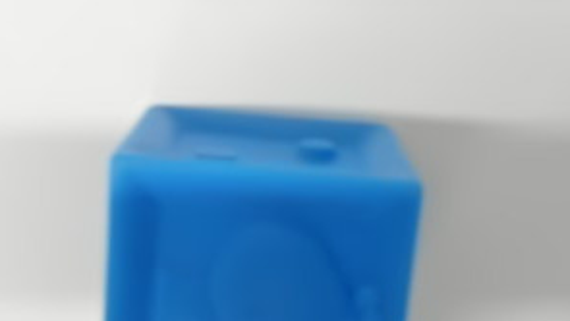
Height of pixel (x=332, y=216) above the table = 52 mm
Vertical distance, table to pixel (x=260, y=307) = 52 mm
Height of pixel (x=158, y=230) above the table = 52 mm
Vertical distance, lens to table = 212 mm
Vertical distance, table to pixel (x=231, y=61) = 0 mm
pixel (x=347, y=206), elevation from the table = 51 mm
